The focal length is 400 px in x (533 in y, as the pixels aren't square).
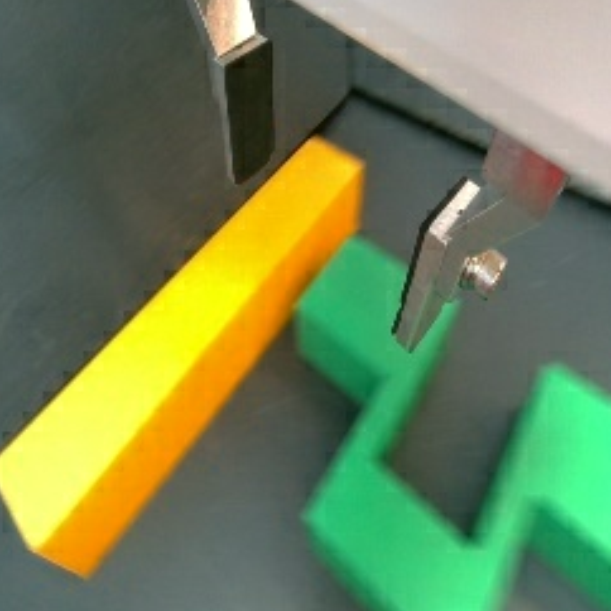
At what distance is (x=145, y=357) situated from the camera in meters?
0.170

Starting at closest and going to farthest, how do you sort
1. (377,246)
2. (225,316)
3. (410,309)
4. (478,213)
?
1. (478,213)
2. (410,309)
3. (225,316)
4. (377,246)

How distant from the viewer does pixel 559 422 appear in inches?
6.03

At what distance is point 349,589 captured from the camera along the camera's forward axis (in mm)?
155

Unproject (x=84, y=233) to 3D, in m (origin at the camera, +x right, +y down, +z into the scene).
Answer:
(-0.117, -0.029, 0.206)

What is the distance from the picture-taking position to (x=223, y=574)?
16.1cm

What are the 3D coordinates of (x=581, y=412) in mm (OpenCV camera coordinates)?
(108, 32, 155)

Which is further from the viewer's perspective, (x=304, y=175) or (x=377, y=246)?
(x=377, y=246)

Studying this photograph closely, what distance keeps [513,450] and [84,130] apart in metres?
0.235

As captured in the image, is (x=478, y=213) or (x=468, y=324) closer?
(x=478, y=213)

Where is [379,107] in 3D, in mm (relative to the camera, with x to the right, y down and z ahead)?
(60, -119, 319)

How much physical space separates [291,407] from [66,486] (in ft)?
0.321

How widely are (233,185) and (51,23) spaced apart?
11.3 cm

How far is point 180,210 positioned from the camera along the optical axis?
23.5 centimetres

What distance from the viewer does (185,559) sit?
16.4cm

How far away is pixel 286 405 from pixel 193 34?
182 mm

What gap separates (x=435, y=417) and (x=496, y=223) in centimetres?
10.7

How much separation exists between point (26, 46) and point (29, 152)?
0.132 ft

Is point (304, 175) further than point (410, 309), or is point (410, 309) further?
point (304, 175)

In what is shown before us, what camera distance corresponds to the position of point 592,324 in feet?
0.686

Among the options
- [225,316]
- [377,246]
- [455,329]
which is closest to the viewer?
[225,316]

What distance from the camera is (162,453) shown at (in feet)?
0.569

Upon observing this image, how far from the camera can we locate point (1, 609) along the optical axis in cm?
15.8
